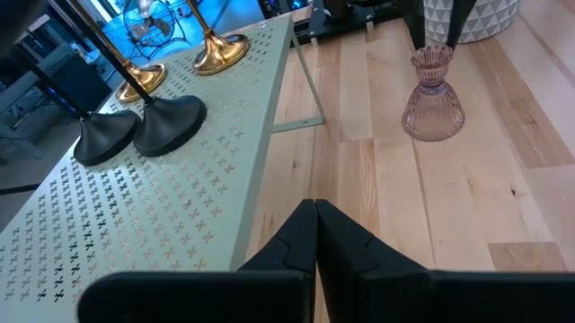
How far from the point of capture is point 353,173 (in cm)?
34.7

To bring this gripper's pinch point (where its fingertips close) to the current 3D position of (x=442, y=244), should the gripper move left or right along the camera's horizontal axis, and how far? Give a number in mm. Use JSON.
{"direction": "right", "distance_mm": 128}

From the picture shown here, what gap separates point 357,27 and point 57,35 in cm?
402.1

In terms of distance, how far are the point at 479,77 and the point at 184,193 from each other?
388 mm

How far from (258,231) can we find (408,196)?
6.72 inches

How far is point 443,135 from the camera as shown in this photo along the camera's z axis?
33.2cm

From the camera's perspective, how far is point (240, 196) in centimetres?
17.2

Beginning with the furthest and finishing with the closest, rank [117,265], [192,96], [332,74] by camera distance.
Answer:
1. [332,74]
2. [192,96]
3. [117,265]

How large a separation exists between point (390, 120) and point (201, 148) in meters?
0.261

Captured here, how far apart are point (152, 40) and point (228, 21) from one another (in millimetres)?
1076

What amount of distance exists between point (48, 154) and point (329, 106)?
11.231 ft

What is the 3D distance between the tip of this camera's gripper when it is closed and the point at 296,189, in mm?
253

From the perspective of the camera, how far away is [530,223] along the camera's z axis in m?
0.246

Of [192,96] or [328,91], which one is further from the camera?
[328,91]

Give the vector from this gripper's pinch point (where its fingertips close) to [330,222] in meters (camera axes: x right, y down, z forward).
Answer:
(0.002, -0.002, -0.025)

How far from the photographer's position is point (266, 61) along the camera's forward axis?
27.2 centimetres

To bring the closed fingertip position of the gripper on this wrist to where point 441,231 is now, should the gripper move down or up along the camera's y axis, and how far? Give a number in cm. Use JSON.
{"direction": "down", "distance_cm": 4.2}

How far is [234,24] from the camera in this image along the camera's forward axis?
3.181 m

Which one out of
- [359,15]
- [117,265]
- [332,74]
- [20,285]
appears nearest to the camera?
[117,265]

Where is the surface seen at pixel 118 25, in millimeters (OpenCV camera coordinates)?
(-2139, -1743, 3596)

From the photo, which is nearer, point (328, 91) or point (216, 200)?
point (216, 200)

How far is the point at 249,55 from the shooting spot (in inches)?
11.59

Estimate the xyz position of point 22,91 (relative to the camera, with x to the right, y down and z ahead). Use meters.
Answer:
(-2.608, -0.724, 2.818)

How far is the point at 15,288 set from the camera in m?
0.192

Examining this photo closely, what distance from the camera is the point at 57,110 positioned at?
11.120 ft

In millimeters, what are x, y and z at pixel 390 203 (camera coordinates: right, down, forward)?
(106, 40, 306)

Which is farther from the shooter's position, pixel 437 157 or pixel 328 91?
pixel 328 91
